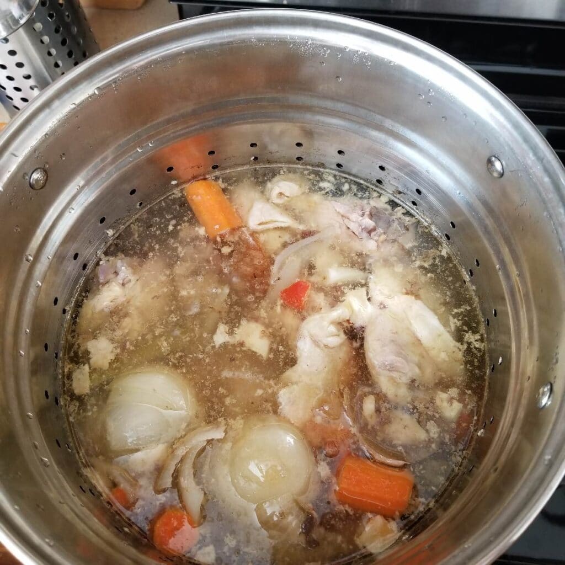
check: width of the small carrot piece at 373,487 < 2 centimetres? (Y/N)

N.

The small carrot piece at 373,487 — depth? No need to be exact. Spell it out.

Forty-seven centimetres.

Please tell me how long the small carrot piece at 373,487 is. No need to be exact. Spell it out.

Five centimetres.

